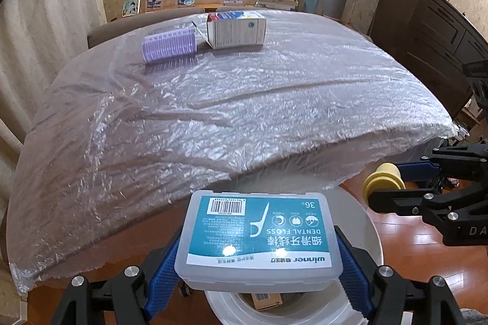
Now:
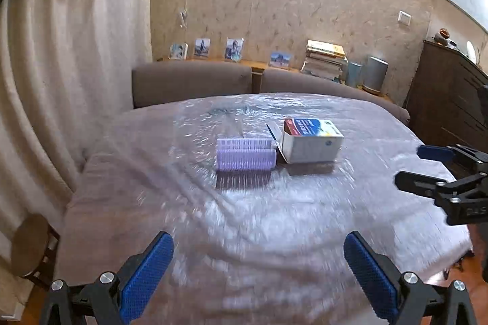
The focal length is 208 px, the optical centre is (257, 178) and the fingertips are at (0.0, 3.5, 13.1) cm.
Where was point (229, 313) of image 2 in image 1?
[135, 161]
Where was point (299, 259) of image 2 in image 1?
[210, 106]
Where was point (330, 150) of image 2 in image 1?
[255, 32]
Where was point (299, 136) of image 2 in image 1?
[219, 20]
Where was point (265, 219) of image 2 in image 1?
[182, 83]
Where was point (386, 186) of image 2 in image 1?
[324, 61]
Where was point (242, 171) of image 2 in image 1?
[167, 58]
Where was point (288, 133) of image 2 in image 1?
[210, 21]
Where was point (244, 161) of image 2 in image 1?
[167, 47]
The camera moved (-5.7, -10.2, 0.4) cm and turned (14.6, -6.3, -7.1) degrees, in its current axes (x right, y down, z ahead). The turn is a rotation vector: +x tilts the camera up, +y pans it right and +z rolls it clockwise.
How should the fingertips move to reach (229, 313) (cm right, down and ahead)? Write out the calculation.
Same point in image 1: (135, 161)
Lens distortion: too large to triangulate
Depth by eye ≈ 15.1 cm
Right of the camera ≈ -2.4 cm
Down from the camera ≈ 11.7 cm
Offset = (right, down, depth) - fingertips = (-2.4, 11.7, 15.1) - (0.0, 3.5, 13.1) = (-2.4, 8.2, 2.0) cm
Between the fingers? no
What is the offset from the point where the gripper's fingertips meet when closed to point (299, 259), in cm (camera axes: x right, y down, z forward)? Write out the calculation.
Same point in image 1: (210, 106)
Lens distortion: too large to triangulate
Depth by eye ≈ 19.3 cm
Right of the camera ≈ 4.2 cm
Down from the camera ≈ 8.1 cm
Offset = (right, down, depth) - fingertips = (4.2, 8.1, 19.3) - (0.0, 3.5, 13.1) = (4.2, 4.6, 6.2) cm
Between the fingers? no
